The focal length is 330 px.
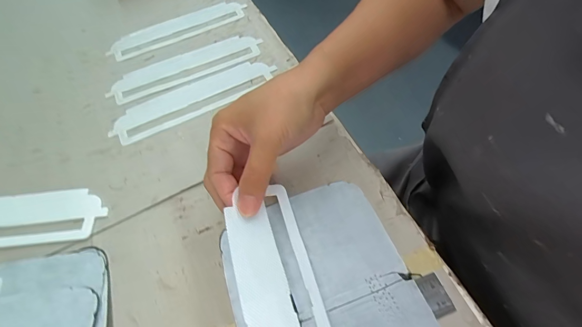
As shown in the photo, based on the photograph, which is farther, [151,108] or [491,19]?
[151,108]

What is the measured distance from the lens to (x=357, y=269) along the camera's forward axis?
0.255m

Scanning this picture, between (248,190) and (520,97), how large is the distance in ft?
0.581

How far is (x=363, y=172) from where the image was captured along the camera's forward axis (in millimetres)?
299

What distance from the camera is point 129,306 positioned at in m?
0.255

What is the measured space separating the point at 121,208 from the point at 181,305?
109mm

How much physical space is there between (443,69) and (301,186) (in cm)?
30.8

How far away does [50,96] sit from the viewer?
0.412 metres

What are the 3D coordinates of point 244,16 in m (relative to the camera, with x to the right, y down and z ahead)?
(-0.062, -0.198, 0.440)

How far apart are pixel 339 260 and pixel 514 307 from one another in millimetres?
125

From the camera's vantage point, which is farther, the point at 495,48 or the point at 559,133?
the point at 495,48

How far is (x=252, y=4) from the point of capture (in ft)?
1.491

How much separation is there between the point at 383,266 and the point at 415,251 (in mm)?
29

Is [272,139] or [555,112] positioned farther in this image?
[272,139]

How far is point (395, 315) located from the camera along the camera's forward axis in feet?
0.774

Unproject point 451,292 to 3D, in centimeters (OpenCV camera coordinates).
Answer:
(11.8, 9.5, 24.1)

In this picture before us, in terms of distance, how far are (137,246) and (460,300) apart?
262 millimetres

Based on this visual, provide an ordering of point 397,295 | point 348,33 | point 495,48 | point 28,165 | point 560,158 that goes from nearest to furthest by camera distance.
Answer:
point 560,158 < point 495,48 < point 397,295 < point 348,33 < point 28,165

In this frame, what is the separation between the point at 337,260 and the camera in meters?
0.260

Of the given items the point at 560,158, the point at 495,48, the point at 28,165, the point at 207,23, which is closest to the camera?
the point at 560,158

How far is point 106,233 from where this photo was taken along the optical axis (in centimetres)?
28.9

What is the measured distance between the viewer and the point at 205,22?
1.459 ft

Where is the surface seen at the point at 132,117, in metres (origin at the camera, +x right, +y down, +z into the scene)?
(-0.174, -0.051, 0.359)
